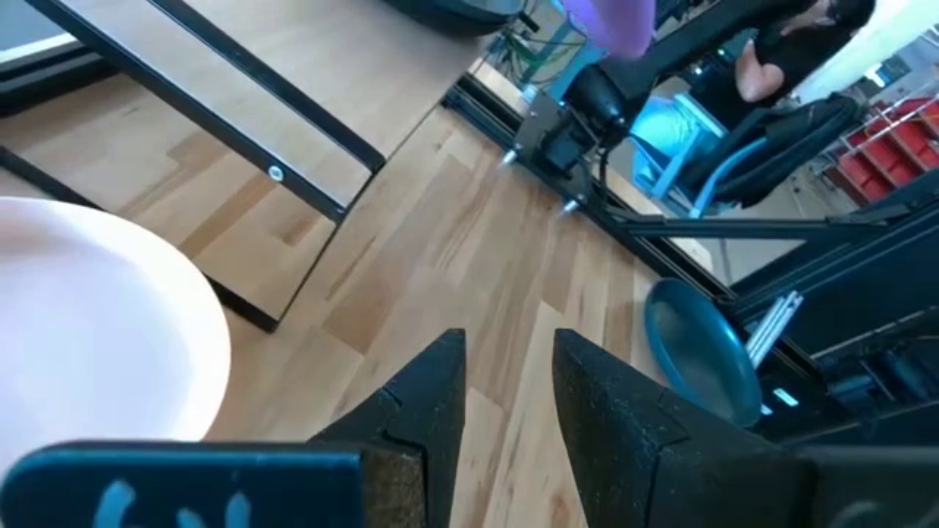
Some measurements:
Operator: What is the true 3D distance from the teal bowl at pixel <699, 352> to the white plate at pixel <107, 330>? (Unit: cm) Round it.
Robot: 63
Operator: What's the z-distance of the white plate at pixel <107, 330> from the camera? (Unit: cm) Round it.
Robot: 27
